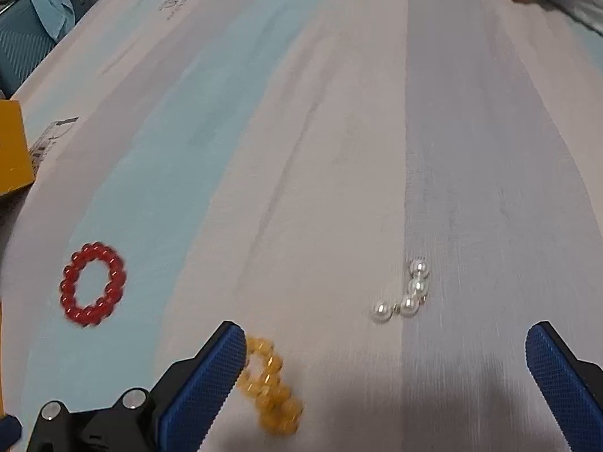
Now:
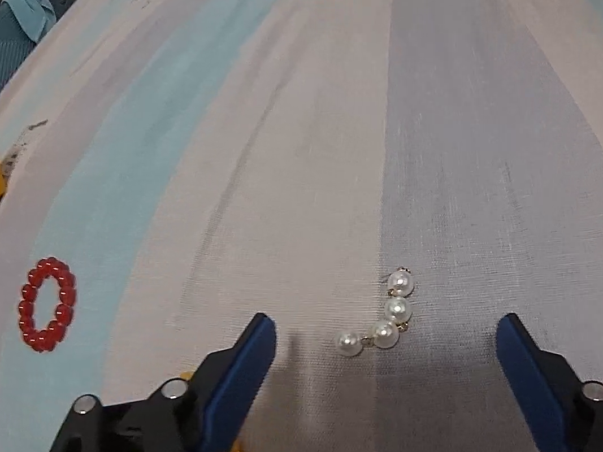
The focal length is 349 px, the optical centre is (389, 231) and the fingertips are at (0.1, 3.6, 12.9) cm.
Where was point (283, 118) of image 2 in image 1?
[319, 135]
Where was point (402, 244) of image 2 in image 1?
[421, 239]
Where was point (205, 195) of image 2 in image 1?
[255, 195]
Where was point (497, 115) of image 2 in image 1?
[495, 142]
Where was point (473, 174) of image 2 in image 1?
[475, 190]
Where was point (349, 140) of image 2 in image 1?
[377, 156]
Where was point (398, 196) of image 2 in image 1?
[417, 202]
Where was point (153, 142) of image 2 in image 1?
[200, 146]
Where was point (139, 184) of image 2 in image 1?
[189, 182]
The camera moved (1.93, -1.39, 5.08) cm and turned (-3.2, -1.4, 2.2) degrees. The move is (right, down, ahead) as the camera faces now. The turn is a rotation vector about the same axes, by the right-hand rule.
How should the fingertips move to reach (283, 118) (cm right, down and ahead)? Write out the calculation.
In image 1: (319, 135)
Lens distortion: too large to triangulate
Depth ≈ 22.8 cm
Right of the camera ≈ -7.5 cm
Down from the camera ≈ -7.9 cm
From the fingertips = (right, down, depth) − fingertips = (-7.5, -7.9, 22.8) − (0.1, 3.6, 12.9) = (-7.6, -11.5, 9.9) cm
Would closing now pinch that exact spot? no
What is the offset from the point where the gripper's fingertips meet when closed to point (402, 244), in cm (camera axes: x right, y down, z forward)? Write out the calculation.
In image 1: (421, 239)
Lens distortion: small
With the camera's turn undone = (421, 239) rotated by (3.2, 1.4, -2.2) degrees = (430, 218)
Parallax in x = 430 − 402 = 28 px
Pixels from centre = 430 − 389 = 41 px
Depth = (focal length × move right − pixels from centre × move ahead) / parallax = (349 × 1.93 − 41 × 5.08) / 28 = (673.57 − 208.28) / 28 = 465.29 / 28 = 16.6 cm
Right of the camera = (x − centre x) × depth / focal length = (402 − 389) × 16.6 / 349 = 0.6 cm
Down from the camera = (y − centre y) × depth / focal length = (244 − 231) × 16.6 / 349 = 0.6 cm
From the fingertips = (right, down, depth) − fingertips = (0.6, 0.6, 16.6) − (0.1, 3.6, 12.9) = (0.5, -3.0, 3.7) cm
Would closing now pinch that exact spot? no
